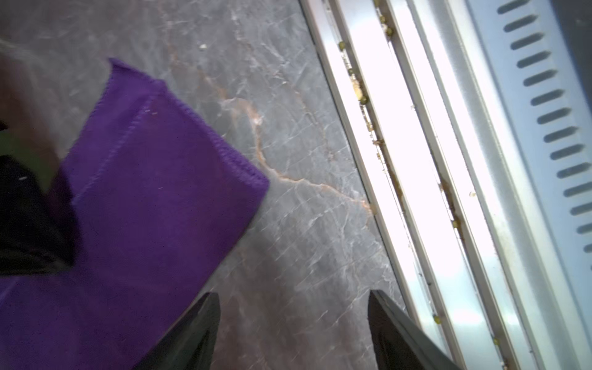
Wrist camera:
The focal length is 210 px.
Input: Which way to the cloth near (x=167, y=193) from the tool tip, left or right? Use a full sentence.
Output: Relative to the end effector, the cloth near (x=167, y=193) falls on the left.
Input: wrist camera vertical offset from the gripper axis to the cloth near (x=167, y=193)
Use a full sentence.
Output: The tool-frame vertical offset from the gripper line to the cloth near (x=167, y=193) comes out to 0.9 centimeters up.
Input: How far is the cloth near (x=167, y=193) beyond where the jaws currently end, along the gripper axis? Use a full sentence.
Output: Looking down the gripper's axis, the fingertips are behind the cloth near (x=167, y=193) by 7.7 centimeters.
